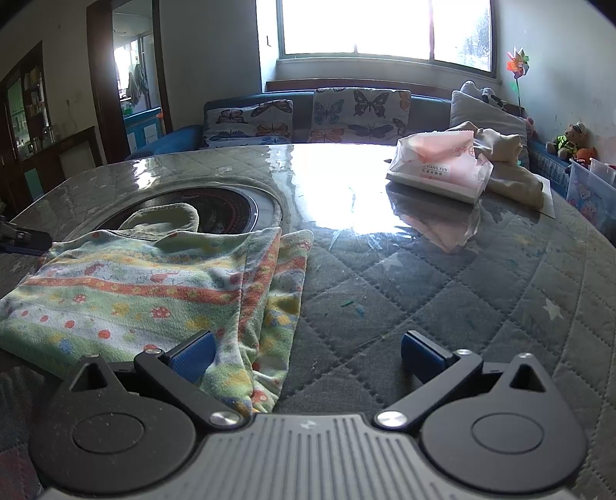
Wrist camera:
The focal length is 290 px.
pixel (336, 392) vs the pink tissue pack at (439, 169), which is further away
the pink tissue pack at (439, 169)
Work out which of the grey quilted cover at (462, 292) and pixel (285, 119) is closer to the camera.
the grey quilted cover at (462, 292)
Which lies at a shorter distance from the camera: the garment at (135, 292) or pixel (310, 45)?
the garment at (135, 292)
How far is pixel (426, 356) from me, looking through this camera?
10.5 centimeters
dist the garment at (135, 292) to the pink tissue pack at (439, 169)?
33.5 centimeters
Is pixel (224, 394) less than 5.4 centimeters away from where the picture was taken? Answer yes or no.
no
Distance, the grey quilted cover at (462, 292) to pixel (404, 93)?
177.1 centimeters
